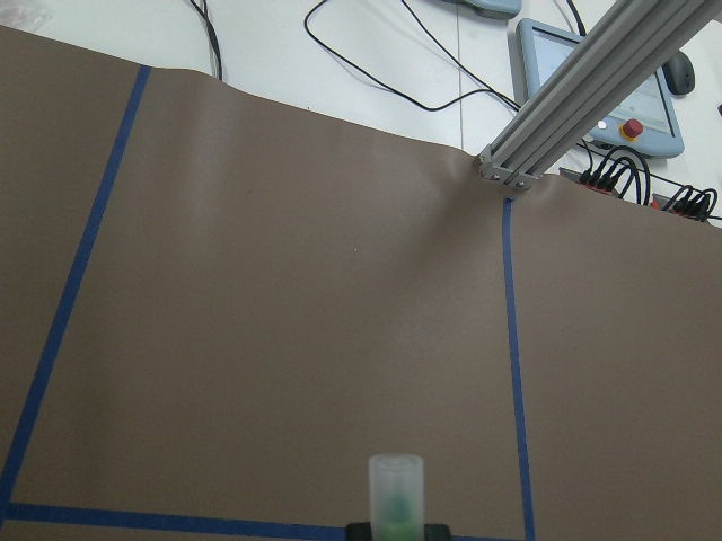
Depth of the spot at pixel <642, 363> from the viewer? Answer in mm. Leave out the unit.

563

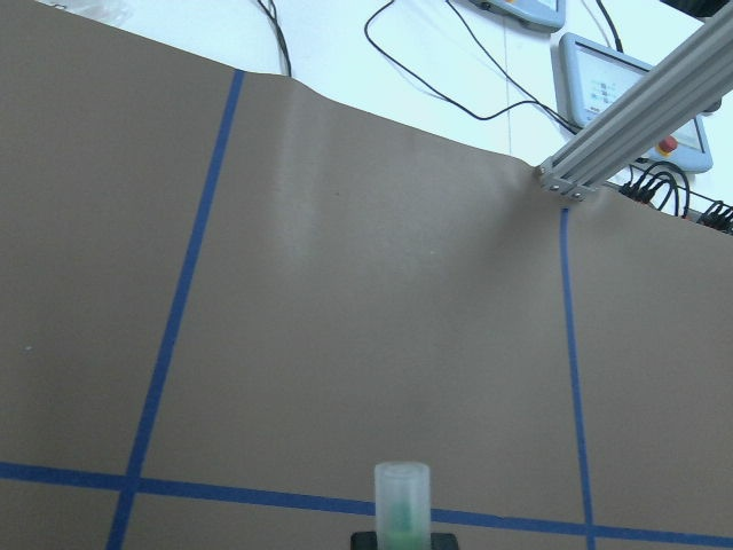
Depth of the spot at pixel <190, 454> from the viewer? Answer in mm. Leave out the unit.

384

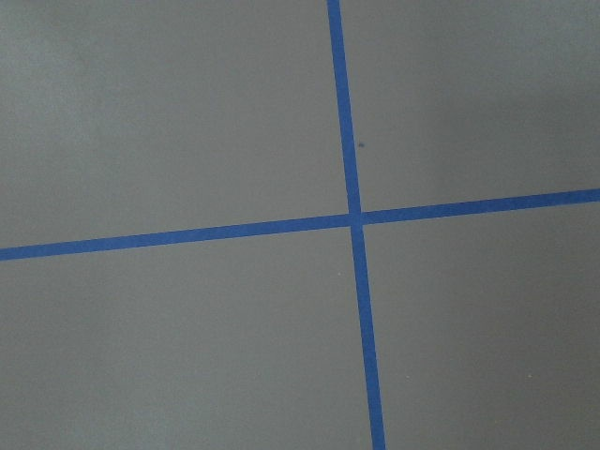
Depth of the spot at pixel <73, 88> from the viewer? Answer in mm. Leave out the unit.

367

